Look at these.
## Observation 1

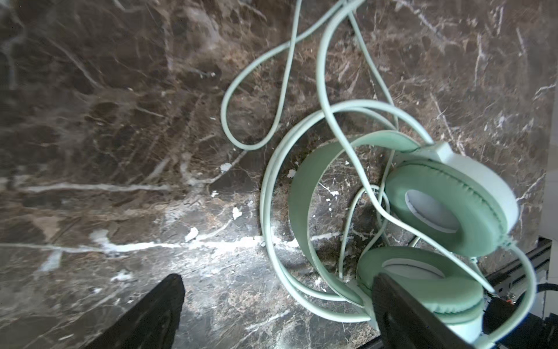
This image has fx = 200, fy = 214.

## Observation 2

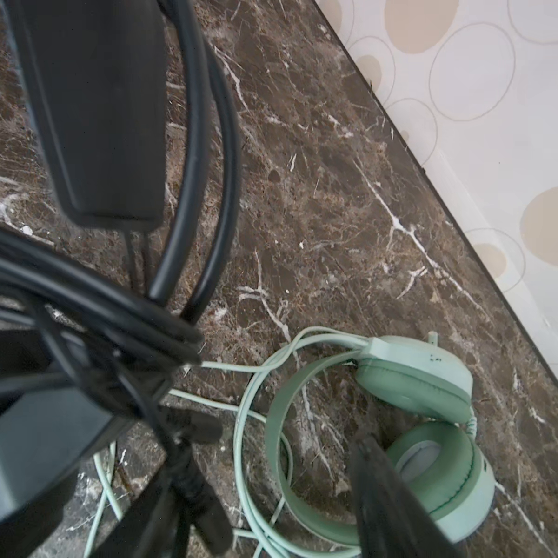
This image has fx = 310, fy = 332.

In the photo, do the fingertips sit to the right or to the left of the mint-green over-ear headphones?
left
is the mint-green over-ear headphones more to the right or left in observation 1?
right
